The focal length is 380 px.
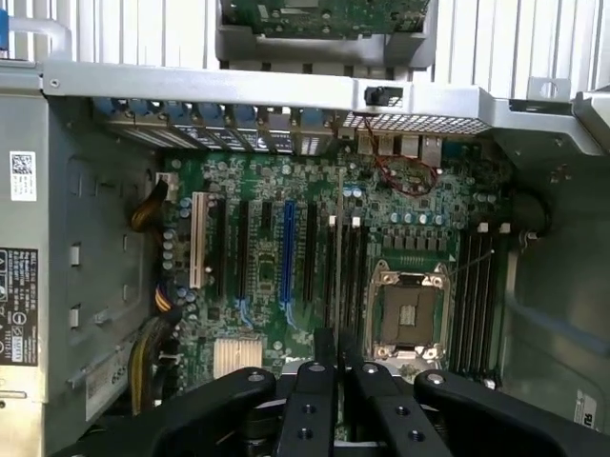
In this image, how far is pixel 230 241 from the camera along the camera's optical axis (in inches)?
13.63

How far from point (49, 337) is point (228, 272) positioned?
16.0 cm

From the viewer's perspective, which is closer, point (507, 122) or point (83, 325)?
point (507, 122)

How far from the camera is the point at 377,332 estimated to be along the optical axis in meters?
0.356

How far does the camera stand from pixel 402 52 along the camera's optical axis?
0.344m

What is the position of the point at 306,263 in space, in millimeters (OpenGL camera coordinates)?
(2, -28, -345)

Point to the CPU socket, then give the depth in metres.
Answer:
(408, 313), 0.355 metres

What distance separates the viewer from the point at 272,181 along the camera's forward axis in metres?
0.345

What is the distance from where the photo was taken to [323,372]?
107 millimetres

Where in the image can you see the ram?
(339, 248)

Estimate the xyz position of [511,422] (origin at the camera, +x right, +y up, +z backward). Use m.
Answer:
(0.046, -0.042, -0.083)

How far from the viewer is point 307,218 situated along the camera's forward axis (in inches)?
13.40

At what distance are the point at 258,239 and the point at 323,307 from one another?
8.8 centimetres

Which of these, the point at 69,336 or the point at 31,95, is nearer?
the point at 31,95

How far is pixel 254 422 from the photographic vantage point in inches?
3.76

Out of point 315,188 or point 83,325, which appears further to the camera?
point 315,188

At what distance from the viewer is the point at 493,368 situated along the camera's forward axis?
0.364m

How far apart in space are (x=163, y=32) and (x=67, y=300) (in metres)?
0.262

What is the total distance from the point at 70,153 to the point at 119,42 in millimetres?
193
